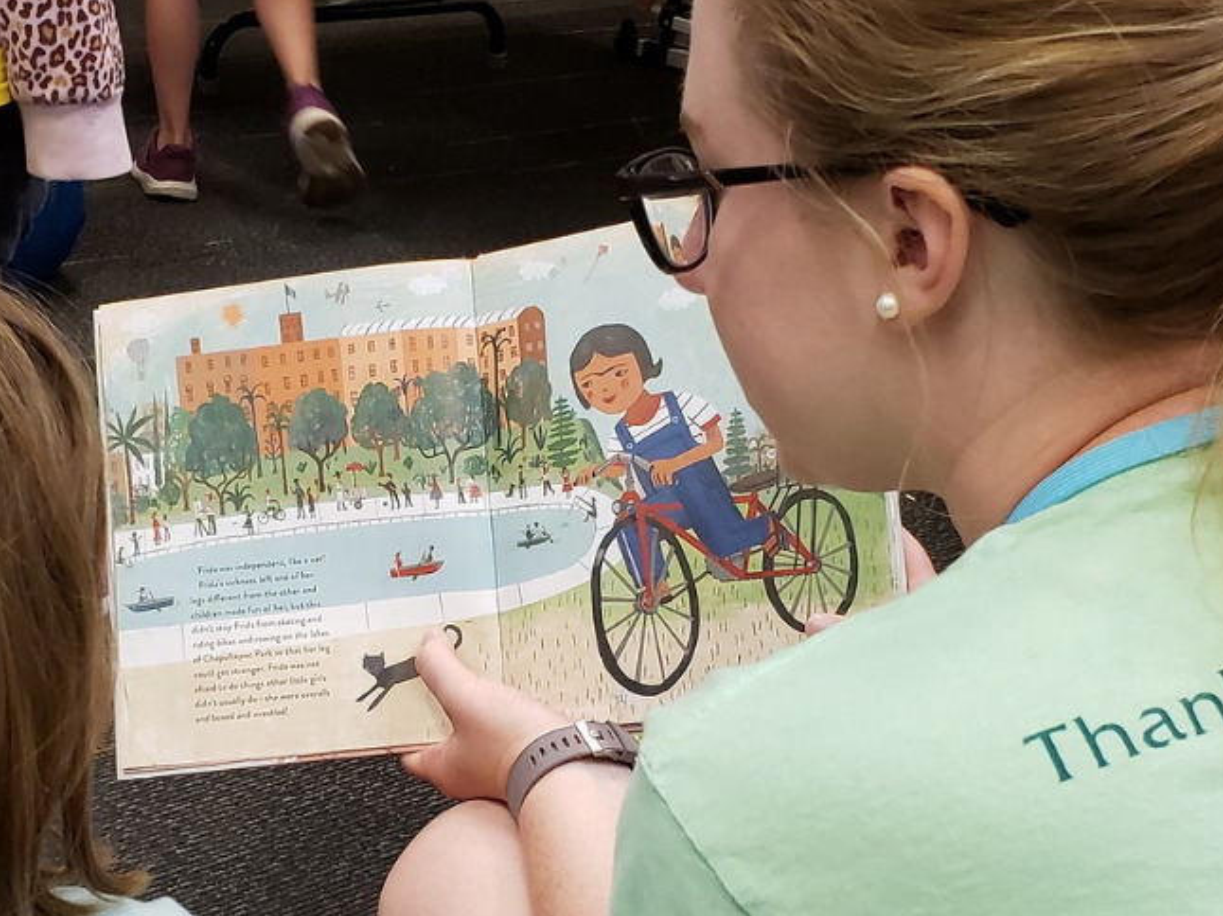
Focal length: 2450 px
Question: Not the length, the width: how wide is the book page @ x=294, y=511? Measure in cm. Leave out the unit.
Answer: 20.3

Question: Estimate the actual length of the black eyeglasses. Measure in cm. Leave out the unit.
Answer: 15.6

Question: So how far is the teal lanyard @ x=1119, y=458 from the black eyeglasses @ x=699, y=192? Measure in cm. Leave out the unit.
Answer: 20.9

